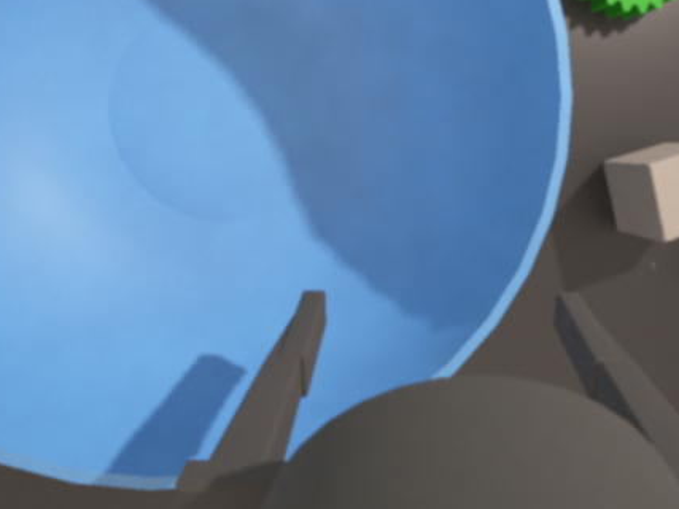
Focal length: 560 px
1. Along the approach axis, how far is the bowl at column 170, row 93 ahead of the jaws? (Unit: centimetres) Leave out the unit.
5.1
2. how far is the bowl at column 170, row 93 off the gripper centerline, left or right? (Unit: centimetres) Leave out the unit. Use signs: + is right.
-8.7
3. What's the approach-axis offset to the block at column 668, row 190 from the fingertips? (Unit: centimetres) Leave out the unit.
5.6
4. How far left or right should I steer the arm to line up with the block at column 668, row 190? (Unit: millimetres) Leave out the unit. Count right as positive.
84
